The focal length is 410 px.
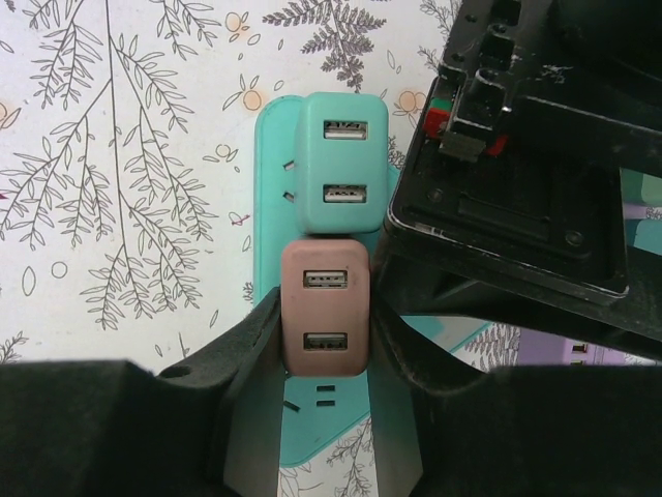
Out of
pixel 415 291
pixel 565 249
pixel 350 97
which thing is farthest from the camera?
pixel 415 291

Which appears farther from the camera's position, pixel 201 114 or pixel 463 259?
pixel 201 114

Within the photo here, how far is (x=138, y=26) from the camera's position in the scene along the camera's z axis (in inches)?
6.51

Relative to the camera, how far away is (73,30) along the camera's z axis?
15.8 cm

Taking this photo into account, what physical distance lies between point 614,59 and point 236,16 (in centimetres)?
15.2

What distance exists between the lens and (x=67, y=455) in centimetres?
3.0

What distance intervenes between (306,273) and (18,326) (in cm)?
12.6

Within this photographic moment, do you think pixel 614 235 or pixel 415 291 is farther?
pixel 415 291

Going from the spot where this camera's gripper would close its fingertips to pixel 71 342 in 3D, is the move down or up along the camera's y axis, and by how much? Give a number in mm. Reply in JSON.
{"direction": "down", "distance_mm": 20}

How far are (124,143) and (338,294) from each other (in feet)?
0.382

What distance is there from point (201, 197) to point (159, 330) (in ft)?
0.200

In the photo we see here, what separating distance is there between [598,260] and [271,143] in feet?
0.386

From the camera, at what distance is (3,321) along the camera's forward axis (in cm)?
15.6

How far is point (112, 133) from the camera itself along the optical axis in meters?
0.165

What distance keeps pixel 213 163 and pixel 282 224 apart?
46mm

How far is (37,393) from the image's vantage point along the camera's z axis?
3.3 cm

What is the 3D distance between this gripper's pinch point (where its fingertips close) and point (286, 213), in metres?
0.039

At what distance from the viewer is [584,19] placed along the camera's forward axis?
0.088m

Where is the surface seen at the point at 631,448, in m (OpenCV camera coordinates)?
(0.022, 0.015, 0.030)

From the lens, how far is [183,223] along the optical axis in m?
0.177

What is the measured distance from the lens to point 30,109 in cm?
15.5

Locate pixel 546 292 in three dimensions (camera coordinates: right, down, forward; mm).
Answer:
(46, 10, 87)

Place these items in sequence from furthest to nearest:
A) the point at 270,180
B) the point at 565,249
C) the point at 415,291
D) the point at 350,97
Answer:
the point at 270,180 → the point at 415,291 → the point at 350,97 → the point at 565,249

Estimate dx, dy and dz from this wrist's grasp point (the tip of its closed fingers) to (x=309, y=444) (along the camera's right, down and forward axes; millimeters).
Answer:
(-8, 61, 15)

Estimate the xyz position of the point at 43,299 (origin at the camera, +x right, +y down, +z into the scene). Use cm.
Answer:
(-11.5, 2.1, 16.1)

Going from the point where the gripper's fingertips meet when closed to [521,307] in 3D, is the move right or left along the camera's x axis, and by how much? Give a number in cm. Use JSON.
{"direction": "right", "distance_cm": 5.7}

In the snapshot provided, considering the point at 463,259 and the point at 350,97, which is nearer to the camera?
the point at 463,259
